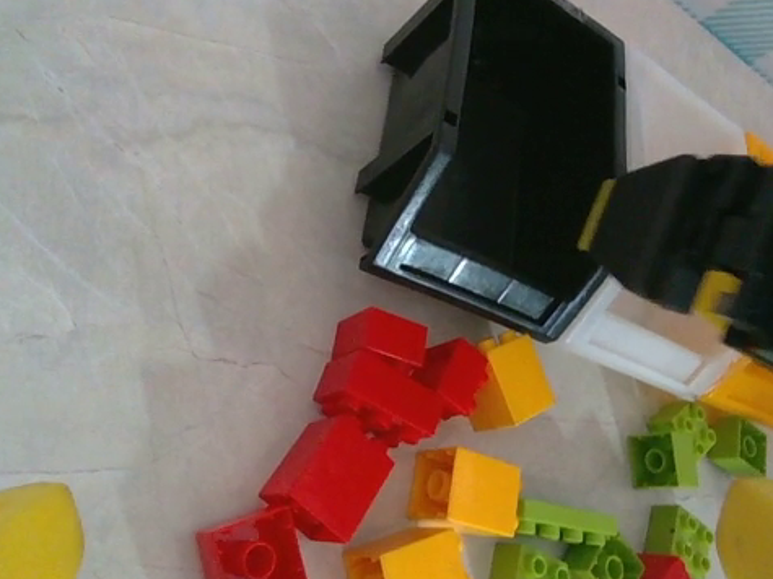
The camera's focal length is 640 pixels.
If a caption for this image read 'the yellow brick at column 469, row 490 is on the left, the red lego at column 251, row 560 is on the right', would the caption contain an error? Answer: yes
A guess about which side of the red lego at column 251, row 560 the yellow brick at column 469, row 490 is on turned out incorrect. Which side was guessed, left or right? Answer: left
